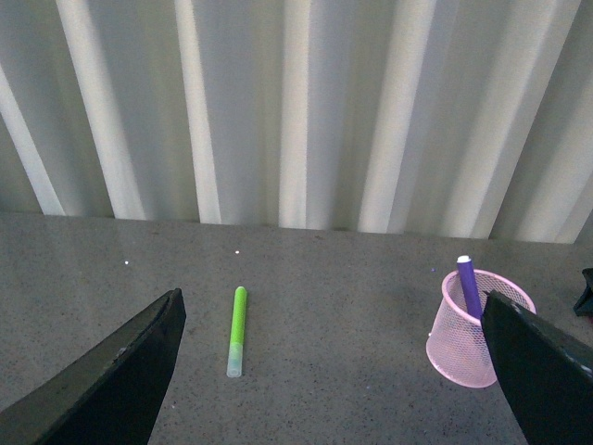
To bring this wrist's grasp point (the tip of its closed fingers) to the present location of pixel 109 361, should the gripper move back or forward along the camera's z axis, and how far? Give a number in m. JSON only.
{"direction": "back", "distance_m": 0.032}

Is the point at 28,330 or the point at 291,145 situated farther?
the point at 291,145

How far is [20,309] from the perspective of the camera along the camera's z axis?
470mm

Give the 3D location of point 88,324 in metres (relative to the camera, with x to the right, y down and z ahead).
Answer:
(-0.256, 0.119, 0.452)

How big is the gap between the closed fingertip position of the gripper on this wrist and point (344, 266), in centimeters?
48.3

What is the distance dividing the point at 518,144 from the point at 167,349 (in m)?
0.63

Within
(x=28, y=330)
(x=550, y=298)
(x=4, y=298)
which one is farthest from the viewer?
(x=550, y=298)

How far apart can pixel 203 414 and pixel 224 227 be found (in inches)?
14.08

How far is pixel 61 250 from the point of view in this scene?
584mm

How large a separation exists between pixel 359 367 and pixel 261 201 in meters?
0.38

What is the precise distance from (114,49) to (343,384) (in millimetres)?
539

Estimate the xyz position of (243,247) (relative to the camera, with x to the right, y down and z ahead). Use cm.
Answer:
(-8.7, 3.4, 61.0)

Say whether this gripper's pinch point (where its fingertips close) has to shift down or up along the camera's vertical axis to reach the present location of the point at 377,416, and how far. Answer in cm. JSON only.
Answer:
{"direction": "down", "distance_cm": 16.6}

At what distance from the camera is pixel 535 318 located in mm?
86

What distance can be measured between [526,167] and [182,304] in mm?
695

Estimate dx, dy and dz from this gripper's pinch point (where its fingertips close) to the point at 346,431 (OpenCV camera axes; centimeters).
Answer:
(3.9, 17.3, 24.7)

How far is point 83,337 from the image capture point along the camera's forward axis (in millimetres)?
434

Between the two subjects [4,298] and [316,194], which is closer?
[4,298]

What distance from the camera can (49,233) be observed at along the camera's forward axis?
0.62 metres

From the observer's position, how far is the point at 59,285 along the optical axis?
1.682 ft

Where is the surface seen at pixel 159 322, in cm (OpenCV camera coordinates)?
(-3.1, 2.1, 8.3)

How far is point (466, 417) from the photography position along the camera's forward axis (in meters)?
0.37

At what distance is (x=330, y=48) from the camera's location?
1.664 feet

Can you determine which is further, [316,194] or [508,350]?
[316,194]

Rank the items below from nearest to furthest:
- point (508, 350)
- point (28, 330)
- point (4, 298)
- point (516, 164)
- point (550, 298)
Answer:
1. point (508, 350)
2. point (28, 330)
3. point (4, 298)
4. point (550, 298)
5. point (516, 164)

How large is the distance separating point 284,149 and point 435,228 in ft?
1.08

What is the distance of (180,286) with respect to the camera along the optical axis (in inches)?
20.54
